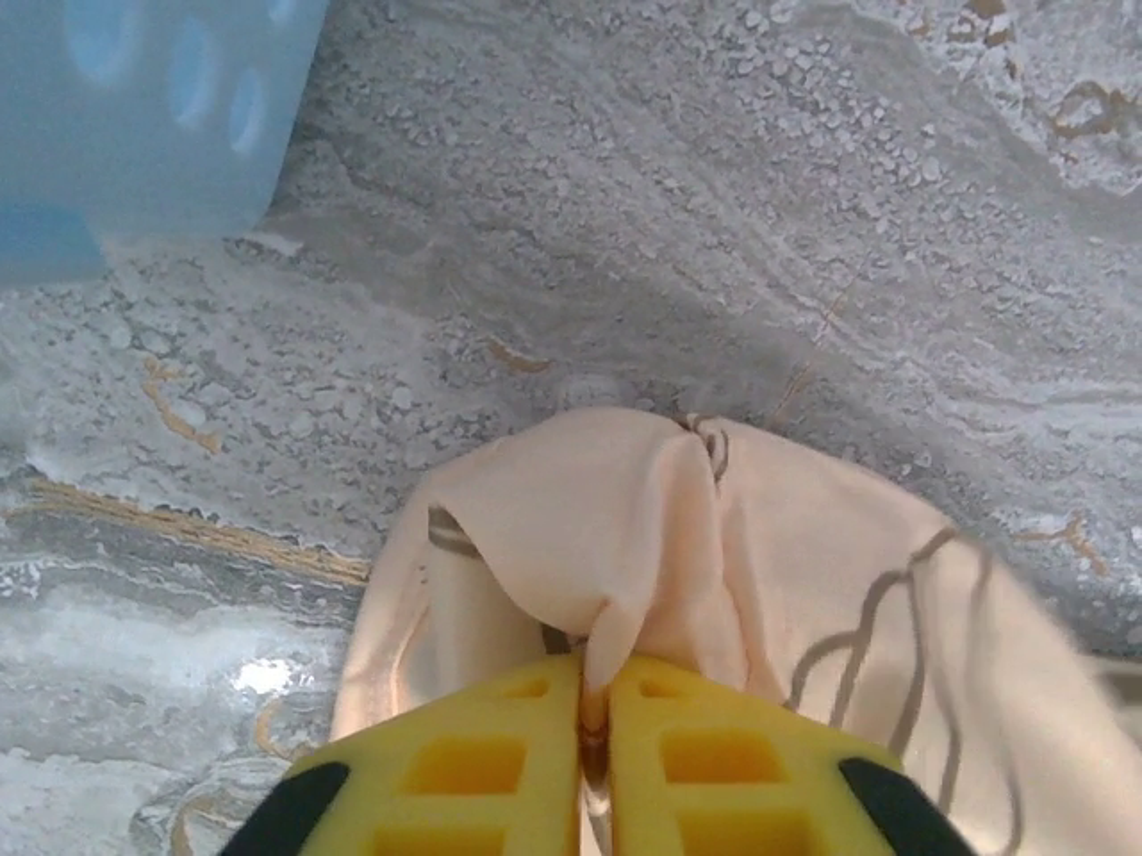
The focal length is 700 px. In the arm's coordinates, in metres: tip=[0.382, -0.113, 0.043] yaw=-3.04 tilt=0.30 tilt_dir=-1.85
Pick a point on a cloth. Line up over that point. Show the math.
Cloth: pixel (707, 544)
Where the gripper would land: (572, 611)
Gap right in the image ≈ 0.018 m
Gap up in the image ≈ 0.017 m
Image right, in the arm's axes = (cos(yaw), sin(yaw)) = (cos(-3.04), sin(-3.04)) = (-0.995, -0.101)
Image up, in the arm's axes = (-sin(yaw), cos(yaw)) = (0.101, -0.995)
Move = gap right · image right + gap up · image up = 0.018 · (-0.995, -0.101) + 0.017 · (0.101, -0.995) = (-0.016, -0.019) m
Goal = tip + move = (0.382, -0.113) + (-0.016, -0.019) = (0.366, -0.132) m
Distance to move = √((-0.016)² + (-0.019)²) = 0.025 m
Lined up to begin with (within 0.02 m)? 0.025 ≥ 0.02, so no
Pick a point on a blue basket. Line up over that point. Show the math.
Blue basket: pixel (148, 111)
Where the gripper would land: (572, 611)
Gap right in the image ≈ -0.039 m
Gap up in the image ≈ 0.067 m
Image right, in the arm's axes = (cos(yaw), sin(yaw)) = (cos(-3.04), sin(-3.04)) = (-0.995, -0.101)
Image up, in the arm's axes = (-sin(yaw), cos(yaw)) = (0.101, -0.995)
Move = gap right · image right + gap up · image up = -0.039 · (-0.995, -0.101) + 0.067 · (0.101, -0.995) = (0.046, -0.063) m
Goal = tip + move = (0.382, -0.113) + (0.046, -0.063) = (0.428, -0.176) m
Distance to move = √(0.046² + (-0.063)²) = 0.078 m
Lined up to begin with (within 0.02 m)? 0.078 ≥ 0.02, so no
